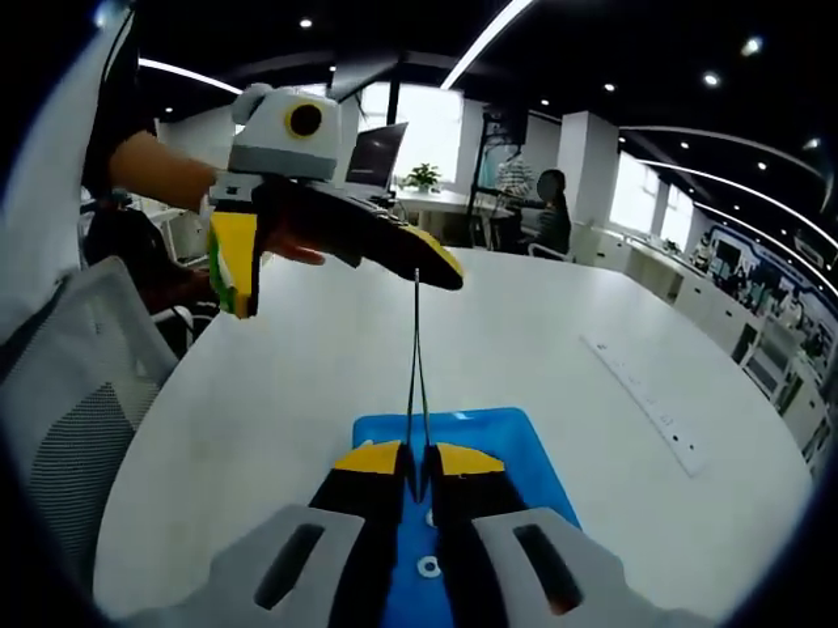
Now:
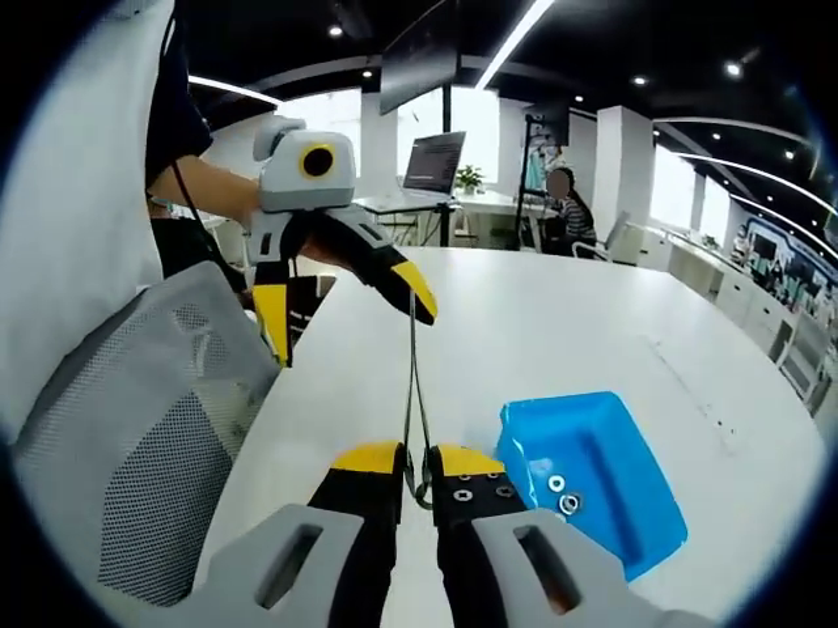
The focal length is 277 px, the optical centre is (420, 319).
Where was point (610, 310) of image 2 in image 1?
[547, 309]
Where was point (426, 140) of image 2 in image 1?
[369, 133]
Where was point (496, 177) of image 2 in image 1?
[454, 176]
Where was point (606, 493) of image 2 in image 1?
hidden
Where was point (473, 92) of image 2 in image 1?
[438, 91]
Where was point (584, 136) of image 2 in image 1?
[545, 139]
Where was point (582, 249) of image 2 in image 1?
[538, 250]
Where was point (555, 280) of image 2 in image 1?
[488, 277]
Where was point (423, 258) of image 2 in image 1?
hidden
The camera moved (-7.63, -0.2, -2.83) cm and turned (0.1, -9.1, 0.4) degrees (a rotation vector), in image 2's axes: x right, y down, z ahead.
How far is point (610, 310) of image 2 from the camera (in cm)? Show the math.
Match in image 1: (547, 309)
Lens distortion: too large to triangulate
Depth by eye ≈ 46.8 cm
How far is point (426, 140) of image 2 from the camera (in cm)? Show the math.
Match in image 1: (369, 133)
Lens distortion: too large to triangulate
Depth by eye ≈ 89.1 cm
